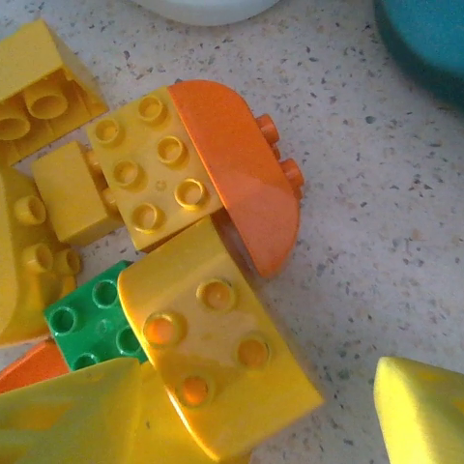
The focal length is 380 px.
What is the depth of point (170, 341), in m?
0.09
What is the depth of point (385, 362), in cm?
8.7
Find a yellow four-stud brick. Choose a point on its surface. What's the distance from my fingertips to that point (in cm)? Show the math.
Where the fingertips would meet: at (257, 376), depth ≈ 9.3 cm
Yellow four-stud brick: at (217, 338), depth ≈ 9.3 cm
Ahead = object depth - fingertip depth = 9.3 - 9.3 = 0.0 cm
Right of the fingertips ≈ -1.0 cm
Down from the fingertips ≈ -0.9 cm
Distance = √(ahead² + right² + down²) = √(0.0² + (-1.0)² + (-0.9)²) = 1.3 cm
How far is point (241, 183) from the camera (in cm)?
10.6
